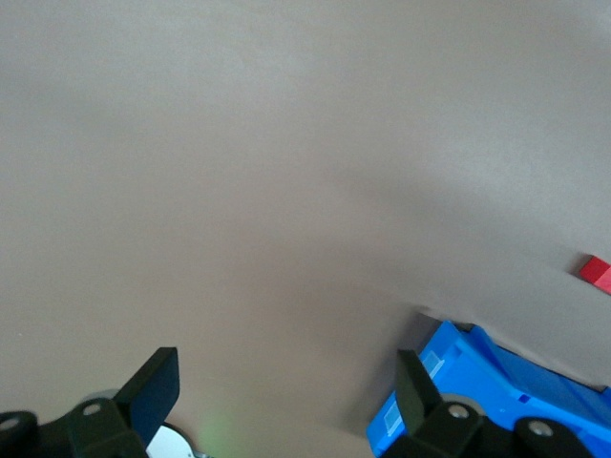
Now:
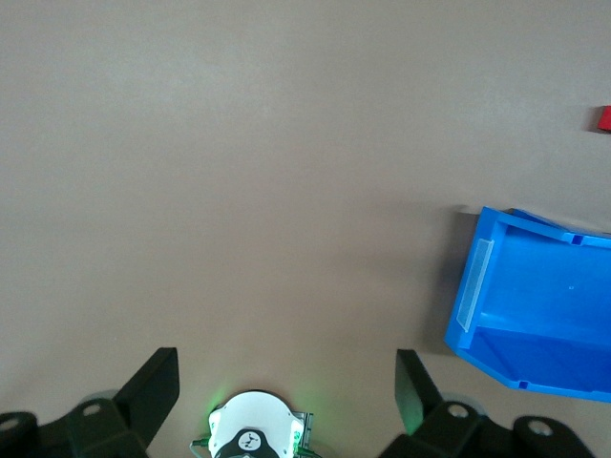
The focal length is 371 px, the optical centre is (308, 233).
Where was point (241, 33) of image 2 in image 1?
[247, 60]
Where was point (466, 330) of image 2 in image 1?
[389, 434]
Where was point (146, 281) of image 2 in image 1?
[70, 286]
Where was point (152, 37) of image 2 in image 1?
[144, 29]
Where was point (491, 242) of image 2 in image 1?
[441, 362]
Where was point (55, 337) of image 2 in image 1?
out of view
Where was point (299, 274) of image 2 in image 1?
[239, 325]
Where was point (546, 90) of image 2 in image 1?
[544, 222]
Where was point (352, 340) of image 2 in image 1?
[275, 401]
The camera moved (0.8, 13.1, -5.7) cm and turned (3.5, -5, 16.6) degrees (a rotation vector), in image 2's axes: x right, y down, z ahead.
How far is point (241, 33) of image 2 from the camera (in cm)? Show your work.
Match in image 1: (247, 60)
Lens distortion: small
Corrected for the turn = (247, 60) rotated by (-3.5, 5, -16.6) degrees = (239, 108)
Shift in y = 108 - 33 = 75 px
Pixels from centre = 108 - 233 = -125 px
Depth = (focal length * move down - pixels from centre * move ahead) / shift = (371 * 13.1 - (-125) * (-5.7)) / 75 = (4860.1 - 712.5) / 75 = 4147.6 / 75 = 55.3 cm
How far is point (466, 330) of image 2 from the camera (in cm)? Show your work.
Match in image 1: (389, 434)
Lens distortion: small
Corrected for the turn = (389, 434) rotated by (-3.5, 5, -16.6) degrees = (488, 432)
Shift in y = 432 - 330 = 102 px
Pixels from centre = 432 - 233 = 199 px
Depth = (focal length * move down - pixels from centre * move ahead) / shift = (371 * 13.1 - 199 * (-5.7)) / 102 = (4860.1 - (-1134.3)) / 102 = 5994.4 / 102 = 58.8 cm
